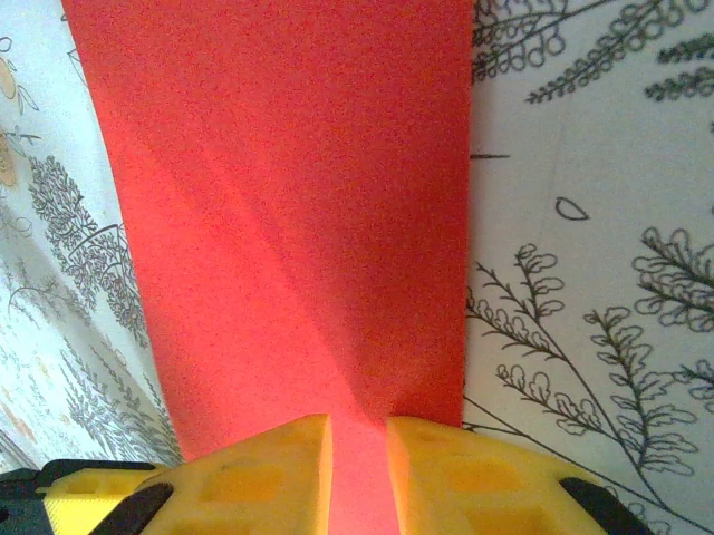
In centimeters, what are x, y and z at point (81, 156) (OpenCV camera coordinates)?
(-8.0, -3.2, 12.5)

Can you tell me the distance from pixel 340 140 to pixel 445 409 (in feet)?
0.167

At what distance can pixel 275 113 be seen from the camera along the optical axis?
0.246 feet

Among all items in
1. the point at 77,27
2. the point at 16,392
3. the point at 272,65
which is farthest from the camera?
the point at 16,392

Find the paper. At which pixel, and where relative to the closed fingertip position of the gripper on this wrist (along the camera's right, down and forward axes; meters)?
(290,201), offset (-0.014, -0.048, -0.012)

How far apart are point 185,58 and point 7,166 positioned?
125mm

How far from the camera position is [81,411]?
24.2 centimetres

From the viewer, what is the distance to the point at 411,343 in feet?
0.254

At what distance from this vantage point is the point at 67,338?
202mm

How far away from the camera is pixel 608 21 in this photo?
0.046m

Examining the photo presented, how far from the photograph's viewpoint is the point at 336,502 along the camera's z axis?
11.4 cm

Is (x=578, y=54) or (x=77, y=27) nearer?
(x=578, y=54)

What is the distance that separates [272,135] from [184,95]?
0.025 m

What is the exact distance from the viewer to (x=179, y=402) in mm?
144

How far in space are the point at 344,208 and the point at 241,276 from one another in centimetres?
3.8

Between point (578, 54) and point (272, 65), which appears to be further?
point (272, 65)

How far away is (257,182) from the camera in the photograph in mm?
84

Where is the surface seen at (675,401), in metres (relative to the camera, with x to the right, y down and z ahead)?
(0.042, 0.018, 0.057)
